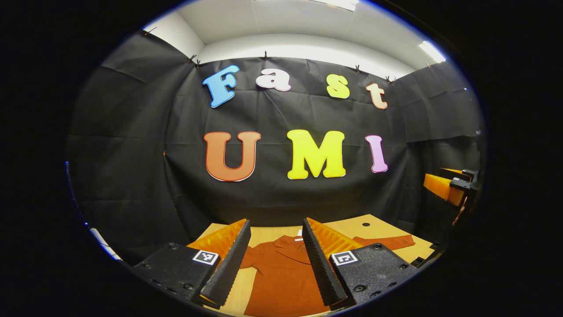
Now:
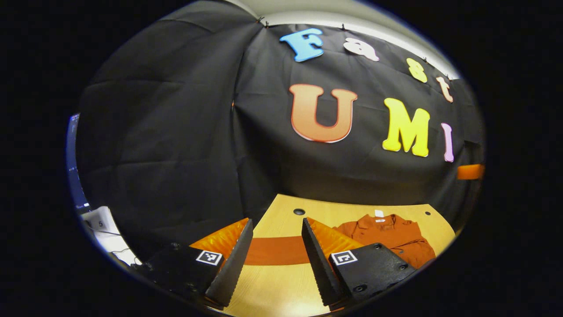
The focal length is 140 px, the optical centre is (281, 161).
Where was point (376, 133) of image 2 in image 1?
[281, 166]
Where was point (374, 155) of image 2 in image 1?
[280, 186]
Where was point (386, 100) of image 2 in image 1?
[289, 133]
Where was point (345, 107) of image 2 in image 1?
[249, 148]
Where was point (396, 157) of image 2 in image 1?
[305, 183]
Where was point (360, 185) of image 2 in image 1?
[274, 212]
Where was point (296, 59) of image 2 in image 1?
[212, 105]
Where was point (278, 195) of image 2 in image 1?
[212, 224]
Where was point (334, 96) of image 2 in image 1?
[240, 139]
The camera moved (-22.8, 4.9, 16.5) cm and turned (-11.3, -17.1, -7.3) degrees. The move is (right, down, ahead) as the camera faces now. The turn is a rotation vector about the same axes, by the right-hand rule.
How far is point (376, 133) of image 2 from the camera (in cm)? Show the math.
Same point in image 1: (281, 166)
Lens distortion: too large to triangulate
Depth by eye ≈ 54.0 cm
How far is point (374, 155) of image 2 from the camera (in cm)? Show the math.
Same point in image 1: (280, 186)
Lens distortion: too large to triangulate
Depth by eye ≈ 55.7 cm
